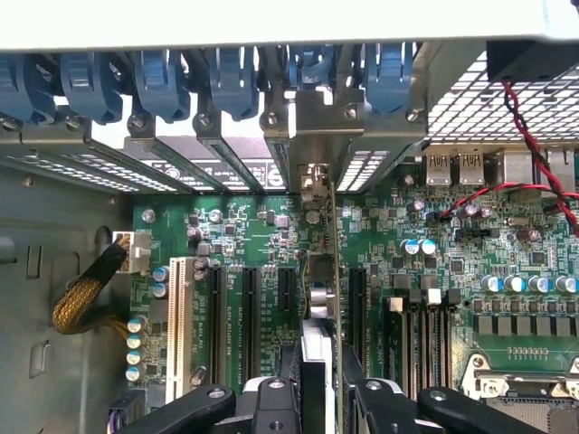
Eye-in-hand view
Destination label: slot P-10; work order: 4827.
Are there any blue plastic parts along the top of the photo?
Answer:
Yes, there are several.
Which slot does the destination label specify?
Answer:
Slot P-10.
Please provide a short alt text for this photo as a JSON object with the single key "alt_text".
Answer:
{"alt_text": "A black gripper reaches into an open computer case and holds an upright card above a green circuit board."}
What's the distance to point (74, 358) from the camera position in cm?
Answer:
17.7 cm
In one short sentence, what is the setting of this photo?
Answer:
The setting is the interior of an open metal computer case.
